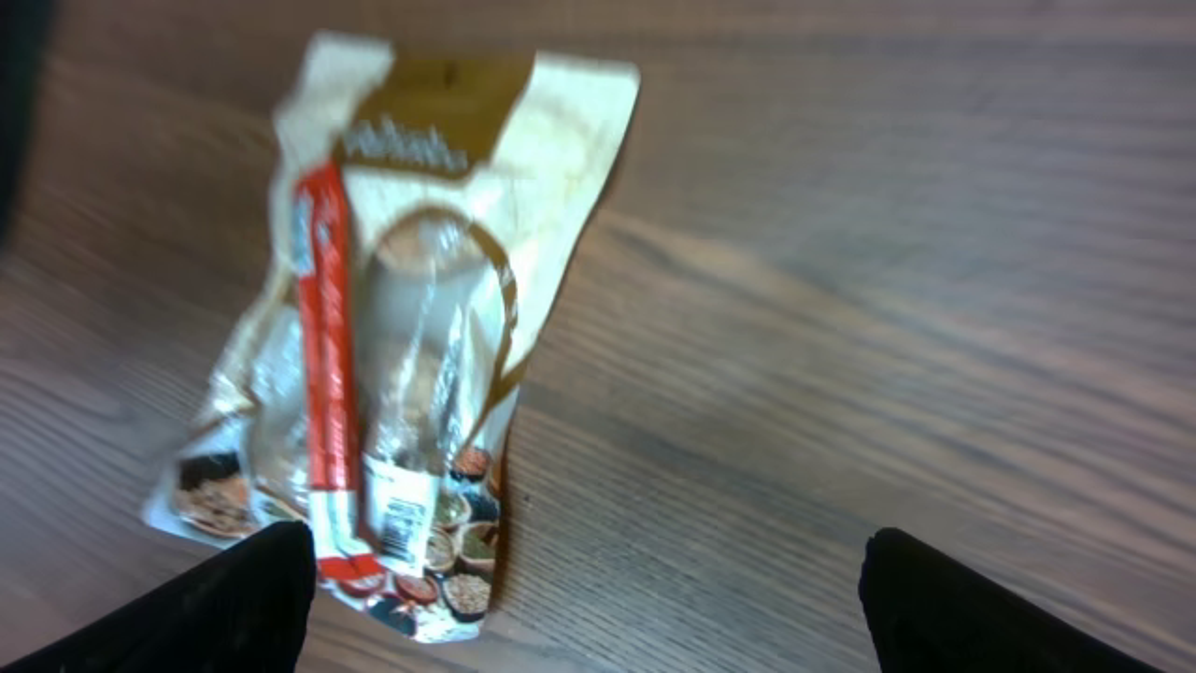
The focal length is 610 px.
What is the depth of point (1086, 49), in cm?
17.9
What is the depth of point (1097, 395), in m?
0.177
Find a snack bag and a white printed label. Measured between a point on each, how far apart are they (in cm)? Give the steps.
Snack bag: at (451, 152), depth ≈ 22.3 cm
White printed label: at (404, 488), depth ≈ 21.9 cm
Offset in the image plane ≈ 12.4 cm
Depth offset = 22.3 − 21.9 = 0.4 cm
Straight-line distance = √(offset in the image plane² + depth offset²) = √(12.4² + 0.4²) = 12.4 cm
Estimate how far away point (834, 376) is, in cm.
20.0
